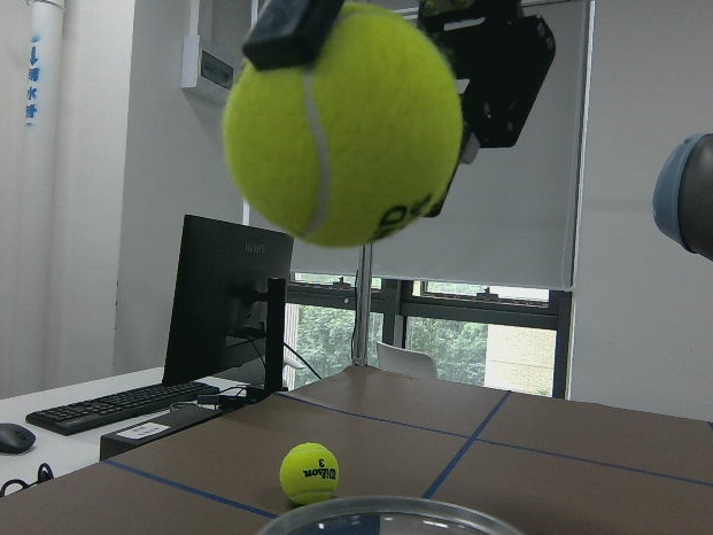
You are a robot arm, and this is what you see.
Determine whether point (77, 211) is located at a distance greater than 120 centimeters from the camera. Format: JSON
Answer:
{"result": true}
